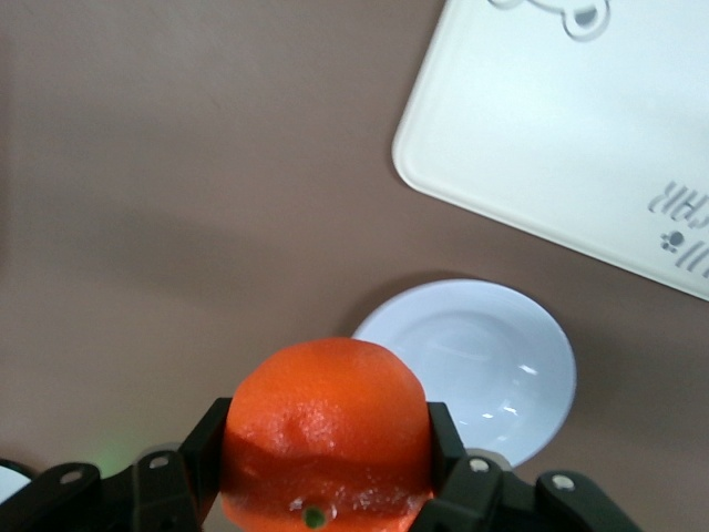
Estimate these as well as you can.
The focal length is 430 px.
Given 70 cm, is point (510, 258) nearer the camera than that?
Yes
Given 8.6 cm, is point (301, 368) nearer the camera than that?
No
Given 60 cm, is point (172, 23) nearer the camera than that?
Yes
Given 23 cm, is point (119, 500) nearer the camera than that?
Yes
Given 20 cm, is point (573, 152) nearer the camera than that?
No
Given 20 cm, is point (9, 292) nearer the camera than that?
No
